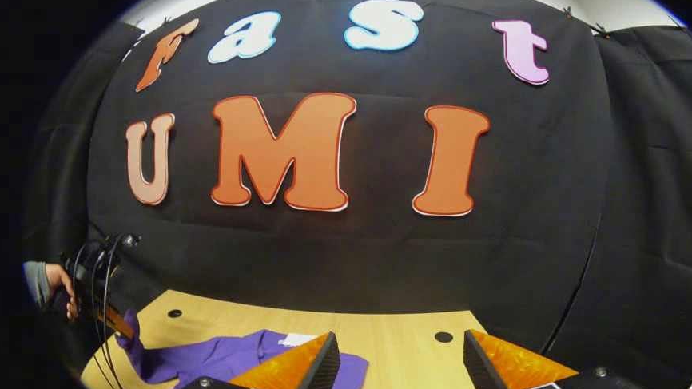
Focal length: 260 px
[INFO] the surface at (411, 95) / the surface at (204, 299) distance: 0.955 metres
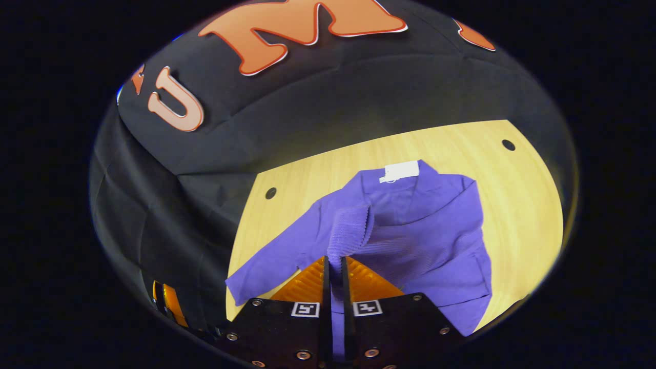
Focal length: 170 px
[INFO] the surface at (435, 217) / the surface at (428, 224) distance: 0.027 metres
